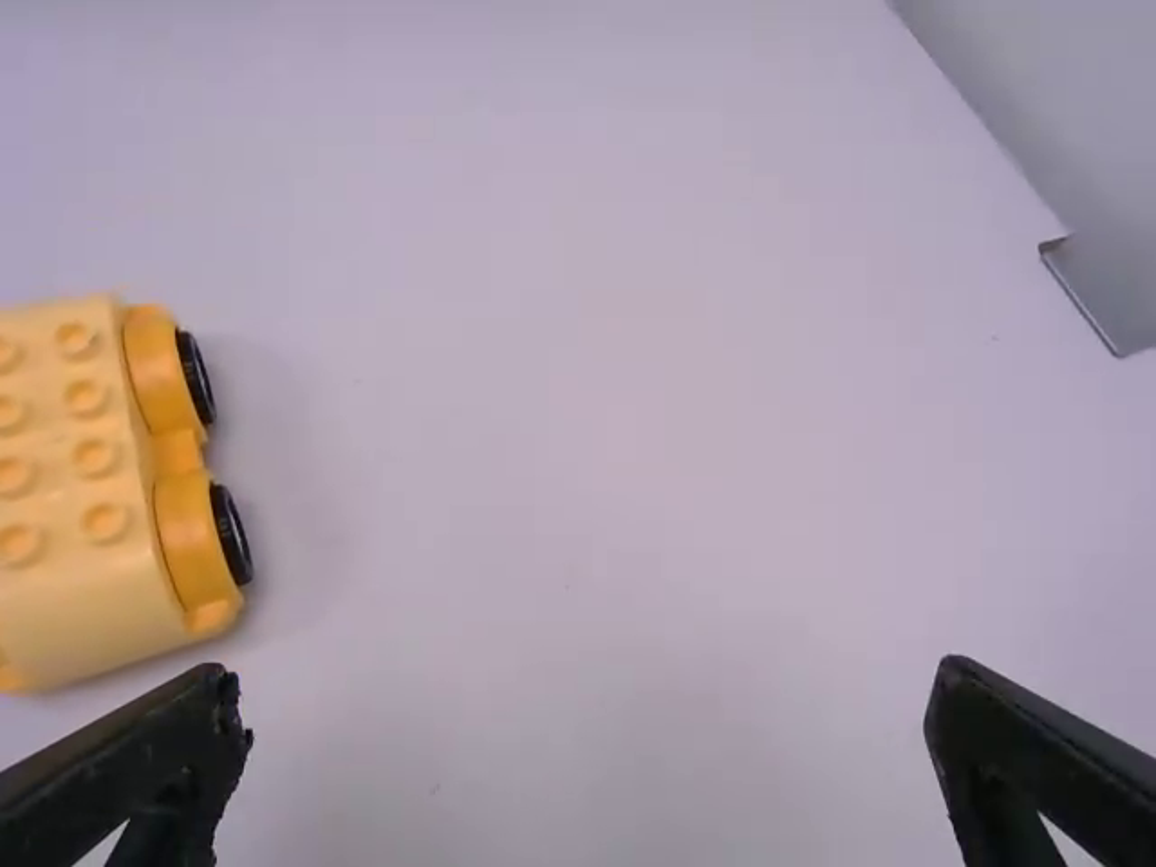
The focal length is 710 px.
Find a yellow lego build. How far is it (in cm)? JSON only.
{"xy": [127, 568], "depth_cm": 15.0}
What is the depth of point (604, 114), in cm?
30.0
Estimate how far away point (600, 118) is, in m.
0.298
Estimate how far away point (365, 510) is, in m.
0.205
